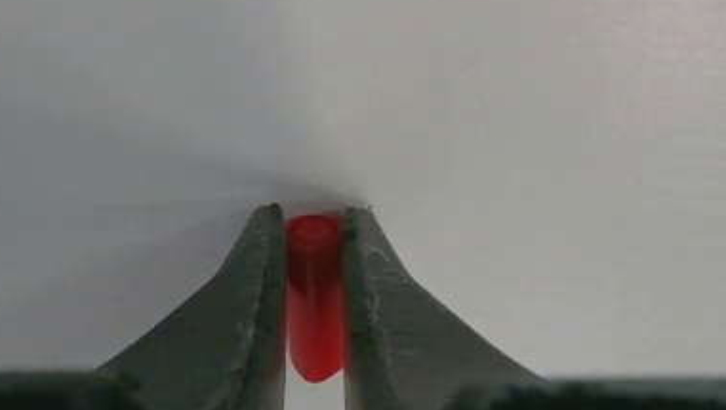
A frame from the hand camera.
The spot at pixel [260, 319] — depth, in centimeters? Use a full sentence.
The range from the camera to the spot at pixel [260, 319] is 9.6cm.
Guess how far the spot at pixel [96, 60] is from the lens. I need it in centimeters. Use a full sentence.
The camera is separated from the spot at pixel [96, 60] by 13.6cm.
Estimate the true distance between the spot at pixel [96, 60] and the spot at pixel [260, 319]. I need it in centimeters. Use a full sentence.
The direct distance between the spot at pixel [96, 60] and the spot at pixel [260, 319] works out to 6.4cm.
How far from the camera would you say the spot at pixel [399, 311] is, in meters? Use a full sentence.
The camera is separated from the spot at pixel [399, 311] by 0.097m.
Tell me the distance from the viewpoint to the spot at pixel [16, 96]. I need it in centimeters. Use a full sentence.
The distance from the camera to the spot at pixel [16, 96] is 14.0cm.
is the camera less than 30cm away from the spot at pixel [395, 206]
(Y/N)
Y
